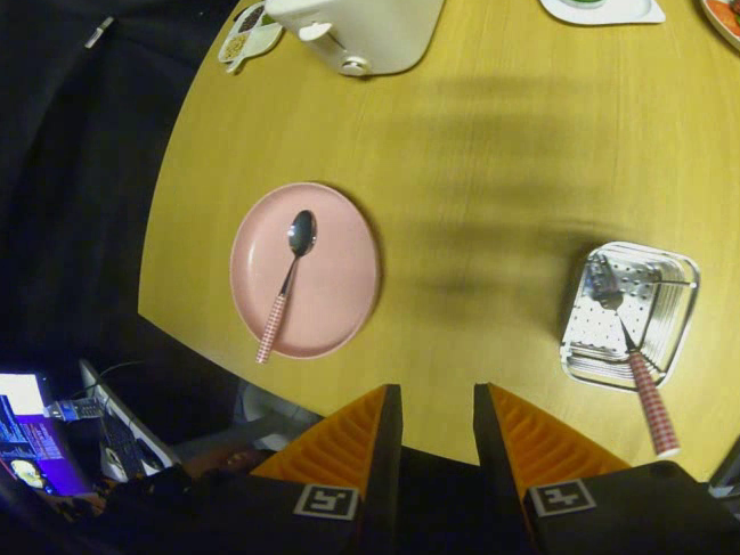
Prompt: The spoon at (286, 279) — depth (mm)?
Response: Looking through the camera, the spoon at (286, 279) is about 406 millimetres away.

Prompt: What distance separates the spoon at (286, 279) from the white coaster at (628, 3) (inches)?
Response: Taking depth into account, the spoon at (286, 279) and the white coaster at (628, 3) are 20.8 inches apart.

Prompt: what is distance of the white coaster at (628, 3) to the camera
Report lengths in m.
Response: Seen from the camera, the white coaster at (628, 3) lies at a depth of 0.220 metres.

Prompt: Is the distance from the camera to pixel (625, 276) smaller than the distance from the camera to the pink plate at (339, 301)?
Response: Yep

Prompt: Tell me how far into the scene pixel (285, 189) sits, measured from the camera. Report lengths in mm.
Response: The estimated depth of pixel (285, 189) from the camera is 401 millimetres.

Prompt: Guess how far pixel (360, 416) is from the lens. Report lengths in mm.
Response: The range from the camera to pixel (360, 416) is 122 millimetres.

